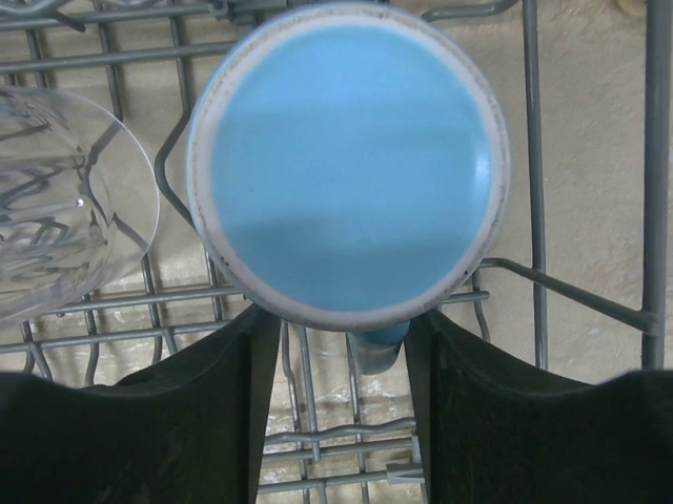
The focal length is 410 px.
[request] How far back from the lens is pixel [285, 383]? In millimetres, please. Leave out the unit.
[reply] 197
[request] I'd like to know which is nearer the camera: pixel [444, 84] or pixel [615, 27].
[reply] pixel [444, 84]
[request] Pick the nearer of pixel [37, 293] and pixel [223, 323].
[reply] pixel [37, 293]
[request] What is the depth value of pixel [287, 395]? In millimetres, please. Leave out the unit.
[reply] 198
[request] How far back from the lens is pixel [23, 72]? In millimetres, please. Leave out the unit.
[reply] 169
